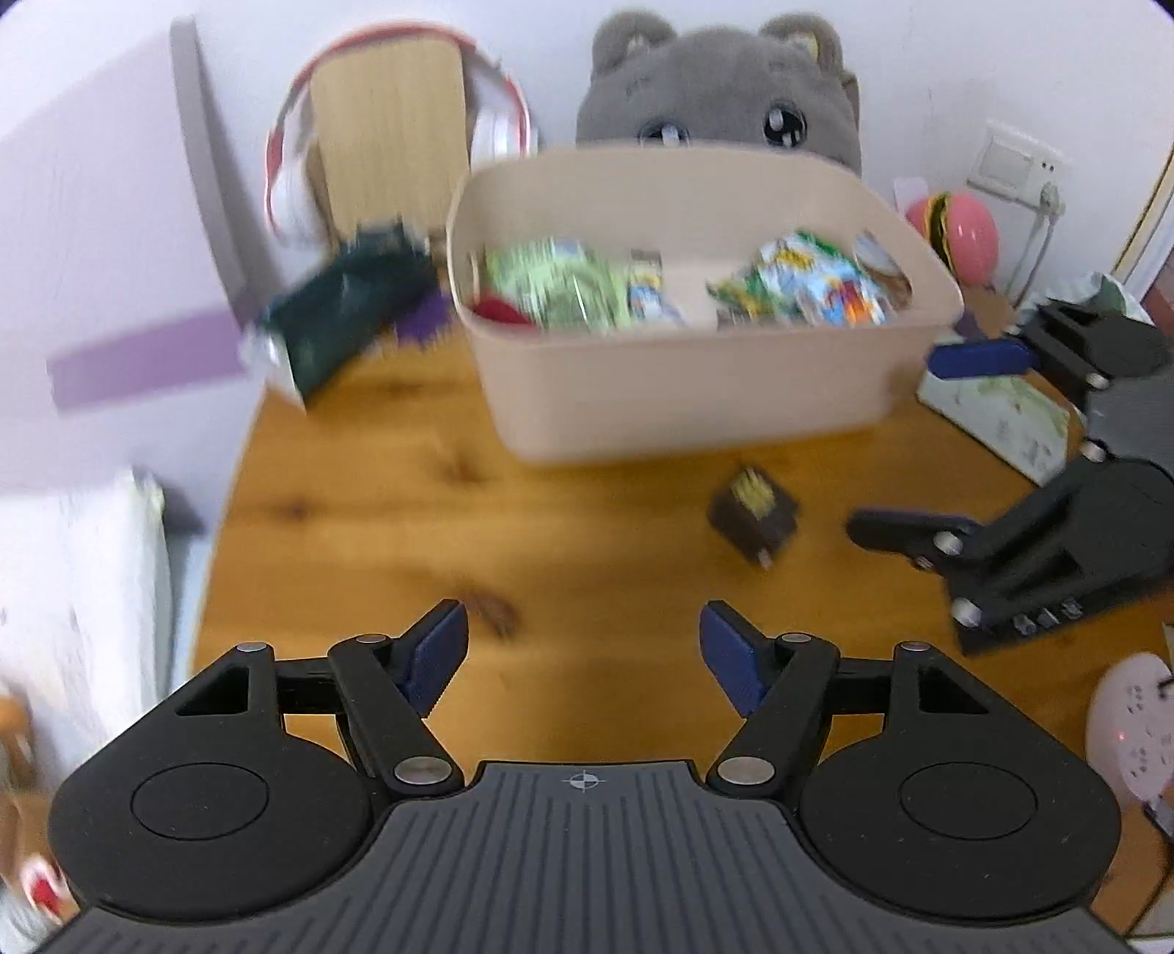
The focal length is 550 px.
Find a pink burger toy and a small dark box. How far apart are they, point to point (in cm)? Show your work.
Pink burger toy: pixel (954, 235), depth ≈ 36.3 cm
Small dark box: pixel (751, 517), depth ≈ 28.2 cm
Difference in the image plane ≈ 33.3 cm
Depth difference = 36.3 - 28.2 = 8.1 cm
Straight-line distance = √(difference in the image plane² + depth difference²) = √(33.3² + 8.1²) = 34.3 cm
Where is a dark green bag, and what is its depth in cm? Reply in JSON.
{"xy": [344, 309], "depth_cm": 36.7}
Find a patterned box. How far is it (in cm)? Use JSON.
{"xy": [1006, 418], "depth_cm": 36.3}
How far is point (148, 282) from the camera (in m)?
0.390
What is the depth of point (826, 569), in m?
0.302
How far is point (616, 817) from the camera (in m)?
0.055
